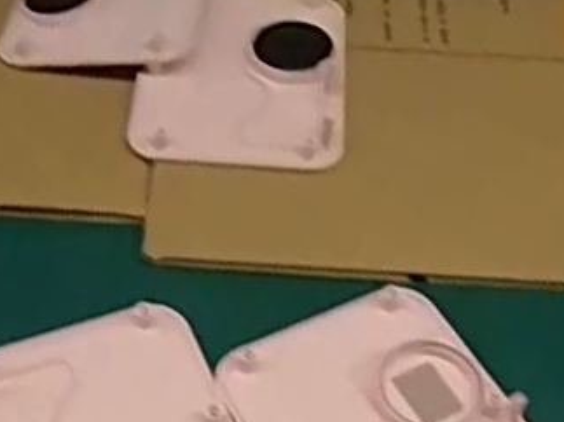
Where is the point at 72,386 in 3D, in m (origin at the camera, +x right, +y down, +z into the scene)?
(-0.080, 0.067, 0.414)

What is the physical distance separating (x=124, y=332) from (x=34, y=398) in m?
0.045

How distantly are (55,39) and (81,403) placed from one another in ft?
0.679

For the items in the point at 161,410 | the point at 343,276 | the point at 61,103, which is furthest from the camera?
the point at 61,103

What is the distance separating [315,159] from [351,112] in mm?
35

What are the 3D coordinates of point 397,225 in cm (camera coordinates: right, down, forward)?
(4.9, 0.7, 48.1)

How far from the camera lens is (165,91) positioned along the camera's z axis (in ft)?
1.709

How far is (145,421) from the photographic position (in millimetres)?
404

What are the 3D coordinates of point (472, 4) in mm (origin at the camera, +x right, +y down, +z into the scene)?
(98, -107, 590)

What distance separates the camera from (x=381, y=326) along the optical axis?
44.4cm

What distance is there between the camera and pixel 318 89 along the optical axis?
0.526 meters

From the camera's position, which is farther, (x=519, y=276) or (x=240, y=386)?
(x=519, y=276)

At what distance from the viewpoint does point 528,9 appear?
23.21 inches

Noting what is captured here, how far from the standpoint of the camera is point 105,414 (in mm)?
405

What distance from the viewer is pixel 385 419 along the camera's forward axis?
16.40 inches

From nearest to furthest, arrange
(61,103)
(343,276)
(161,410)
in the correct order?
1. (161,410)
2. (343,276)
3. (61,103)

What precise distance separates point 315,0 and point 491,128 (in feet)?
0.376

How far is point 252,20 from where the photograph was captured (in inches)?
21.54

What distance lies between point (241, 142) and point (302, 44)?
0.225ft

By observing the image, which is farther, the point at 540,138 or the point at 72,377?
the point at 540,138

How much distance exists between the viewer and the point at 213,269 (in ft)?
1.507

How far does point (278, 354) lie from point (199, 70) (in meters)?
0.162

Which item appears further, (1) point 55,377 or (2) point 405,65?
(2) point 405,65
